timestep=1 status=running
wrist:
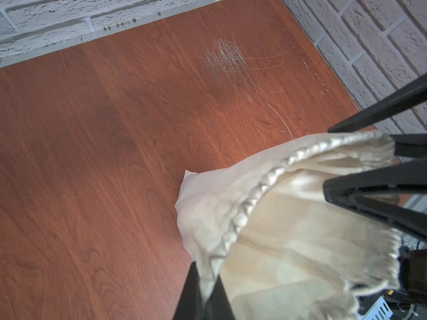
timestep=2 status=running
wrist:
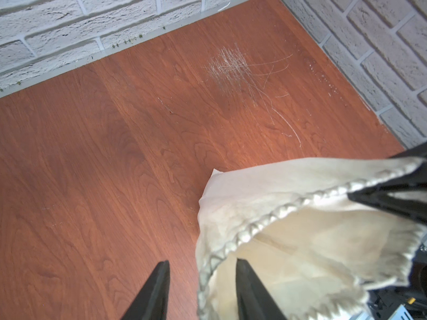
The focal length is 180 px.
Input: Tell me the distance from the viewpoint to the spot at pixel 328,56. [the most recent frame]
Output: 609 mm
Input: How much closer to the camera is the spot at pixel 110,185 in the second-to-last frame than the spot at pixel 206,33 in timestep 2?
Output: 171 mm
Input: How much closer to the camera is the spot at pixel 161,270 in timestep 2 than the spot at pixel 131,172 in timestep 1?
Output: 274 mm
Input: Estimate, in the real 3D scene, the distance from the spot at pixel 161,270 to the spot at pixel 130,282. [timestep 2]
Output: 313 mm
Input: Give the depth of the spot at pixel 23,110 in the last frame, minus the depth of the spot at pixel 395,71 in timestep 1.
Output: -112 mm
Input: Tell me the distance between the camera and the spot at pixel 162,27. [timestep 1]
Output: 466 mm
